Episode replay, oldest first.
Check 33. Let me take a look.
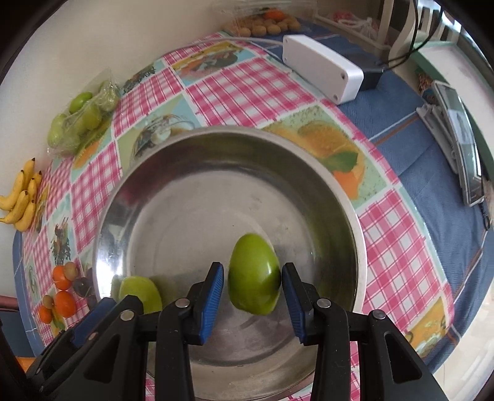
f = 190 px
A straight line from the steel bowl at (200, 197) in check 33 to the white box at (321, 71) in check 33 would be 7.6 inches long.
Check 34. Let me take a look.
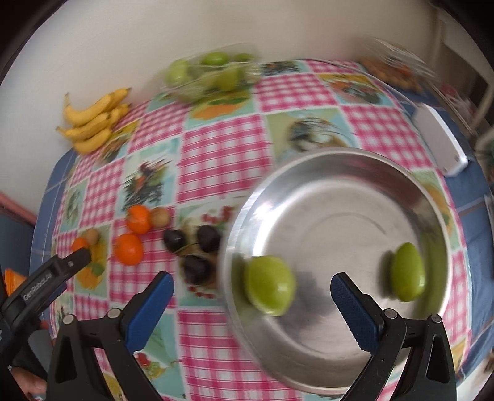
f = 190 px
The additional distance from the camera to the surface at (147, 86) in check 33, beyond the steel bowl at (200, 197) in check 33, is 2.6 inches.
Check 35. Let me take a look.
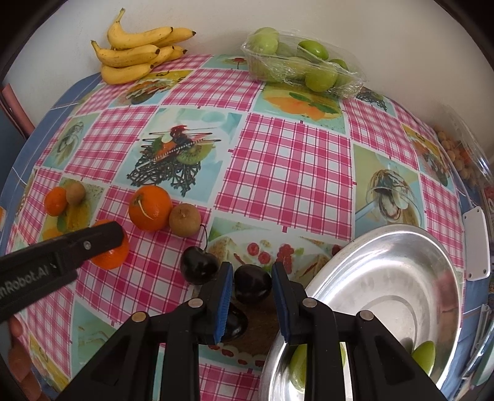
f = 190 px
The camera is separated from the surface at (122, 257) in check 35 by 4.7 inches.
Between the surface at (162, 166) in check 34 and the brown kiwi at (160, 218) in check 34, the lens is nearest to the brown kiwi at (160, 218) in check 34.
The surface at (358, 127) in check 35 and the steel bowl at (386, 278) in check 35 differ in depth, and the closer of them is the steel bowl at (386, 278) in check 35.
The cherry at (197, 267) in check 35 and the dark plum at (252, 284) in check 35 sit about 1.5 inches from each other.
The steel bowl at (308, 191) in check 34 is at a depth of 7.5 inches.
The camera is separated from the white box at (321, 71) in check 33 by 6.2 inches.
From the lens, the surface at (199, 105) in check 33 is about 7.8 inches away.
